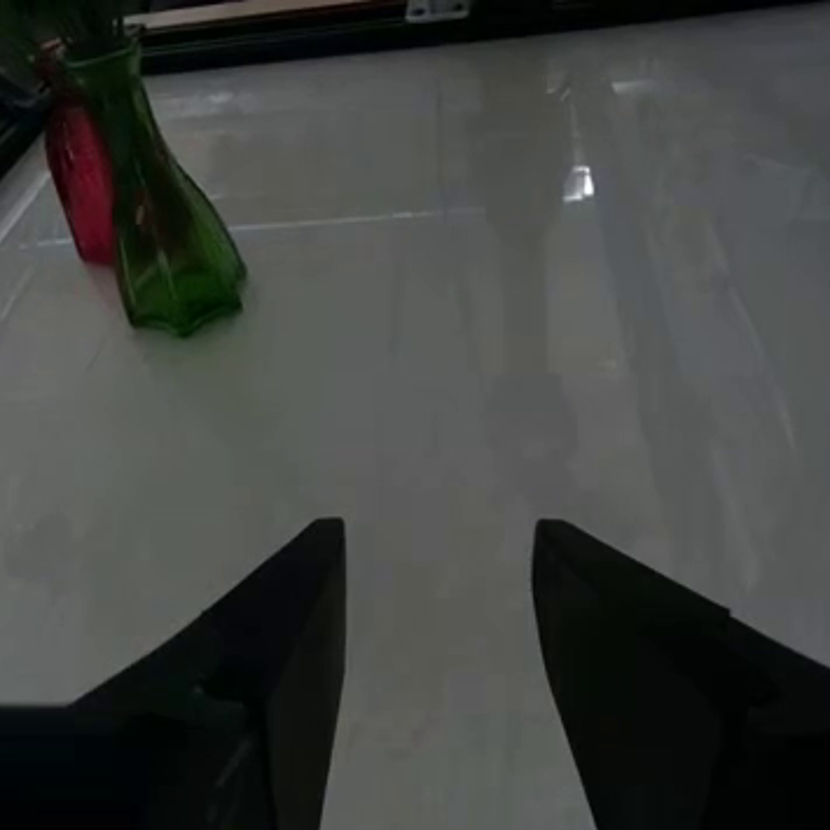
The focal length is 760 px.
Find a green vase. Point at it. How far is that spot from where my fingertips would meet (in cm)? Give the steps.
Where the fingertips would meet: at (449, 560), depth ~ 11.0 cm
Green vase: at (178, 267), depth ~ 34.9 cm
Forward = object depth - fingertip depth = 34.9 - 11.0 = 23.9 cm
Right of the fingertips ~ -10.3 cm
Down from the fingertips ~ -9.3 cm
Total distance = sqrt(forward**2 + right**2 + down**2) = sqrt(23.9**2 + (-10.3)**2 + (-9.3)**2) = 27.6 cm
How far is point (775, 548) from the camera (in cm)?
25.0
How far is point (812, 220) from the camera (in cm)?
37.2
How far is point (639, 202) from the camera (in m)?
0.40
